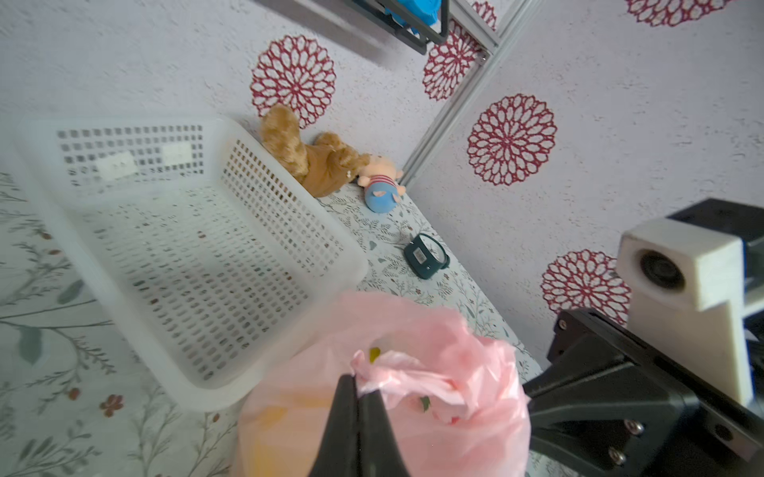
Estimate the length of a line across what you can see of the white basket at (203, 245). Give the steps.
Physical size ≈ 26.6 cm
Edge pixels: (90, 287), (266, 151)
Apparent size = √((266 - 90)² + (287 - 151)²) = 222 px
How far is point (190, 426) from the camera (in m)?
0.260
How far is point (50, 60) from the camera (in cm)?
31.3
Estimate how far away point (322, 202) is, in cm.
58.5
